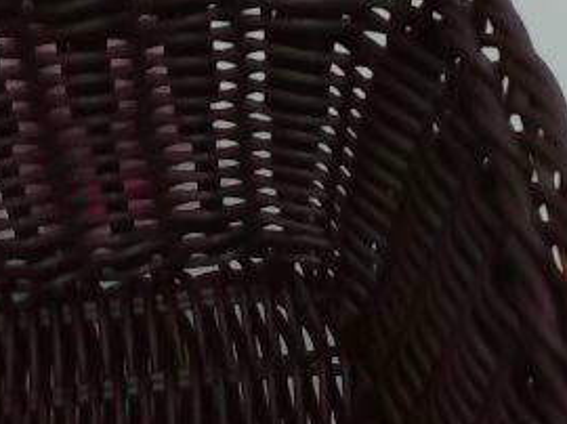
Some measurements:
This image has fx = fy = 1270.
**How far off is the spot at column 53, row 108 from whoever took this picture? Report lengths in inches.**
Approx. 12.9 inches

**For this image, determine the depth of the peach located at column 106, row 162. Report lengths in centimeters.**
Approx. 34.5 centimeters

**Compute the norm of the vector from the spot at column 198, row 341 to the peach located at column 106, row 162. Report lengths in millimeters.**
Approx. 60 millimeters

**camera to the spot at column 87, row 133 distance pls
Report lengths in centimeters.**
Approx. 33.6 centimeters

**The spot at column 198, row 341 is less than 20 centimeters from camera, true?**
No

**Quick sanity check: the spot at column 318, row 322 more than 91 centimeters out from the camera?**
No

